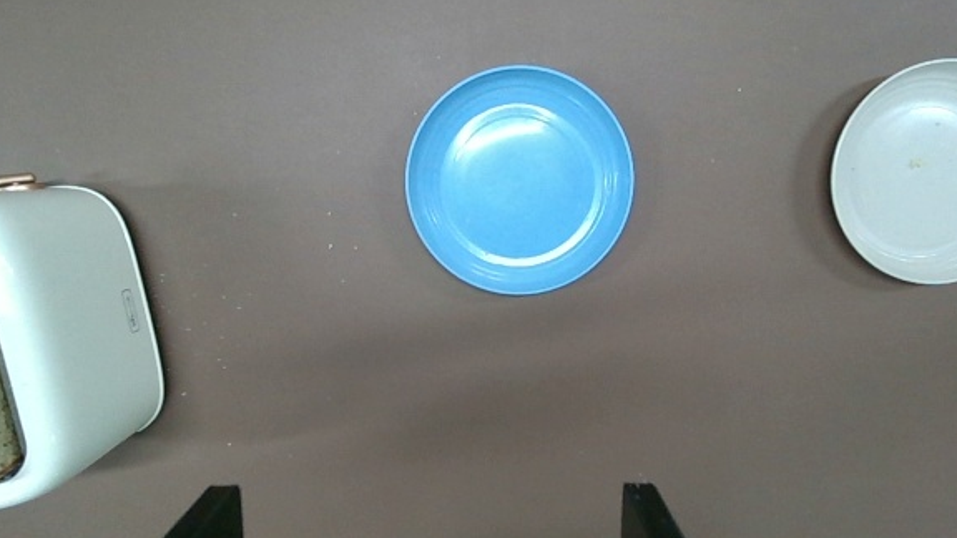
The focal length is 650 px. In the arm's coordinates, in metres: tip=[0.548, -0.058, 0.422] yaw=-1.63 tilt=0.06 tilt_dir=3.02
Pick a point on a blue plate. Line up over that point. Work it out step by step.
Blue plate: pixel (520, 180)
Spot straight below the gripper: (466, 254)
Error right in the picture ~ 0.049 m
Error up in the picture ~ 0.066 m
Picture right, in the arm's axes = (cos(yaw), sin(yaw)) = (cos(-1.63), sin(-1.63)) = (-0.059, -0.998)
Picture up, in the arm's axes = (-sin(yaw), cos(yaw)) = (0.998, -0.059)
Move = error right * picture right + error up * picture up = 0.049 * (-0.059, -0.998) + 0.066 * (0.998, -0.059) = (0.063, -0.053) m
Goal = tip + move = (0.548, -0.058) + (0.063, -0.053) = (0.611, -0.111) m
Length of the move = sqrt(0.063**2 + (-0.053)**2) = 0.082 m
Already lined up (within 0.02 m)? 0.082 >= 0.02, so no
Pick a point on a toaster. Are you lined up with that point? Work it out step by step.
Toaster: pixel (63, 331)
Spot straight below the gripper: (466, 254)
Error right in the picture ~ -0.289 m
Error up in the picture ~ -0.032 m
Picture right, in the arm's axes = (cos(yaw), sin(yaw)) = (cos(-1.63), sin(-1.63)) = (-0.059, -0.998)
Picture up, in the arm's axes = (-sin(yaw), cos(yaw)) = (0.998, -0.059)
Move = error right * picture right + error up * picture up = -0.289 * (-0.059, -0.998) + (-0.032) * (0.998, -0.059) = (-0.015, 0.290) m
Goal = tip + move = (0.548, -0.058) + (-0.015, 0.290) = (0.533, 0.232) m
Length of the move = sqrt((-0.015)**2 + 0.290**2) = 0.290 m
Lined up (within 0.02 m)? 0.290 >= 0.02, so no
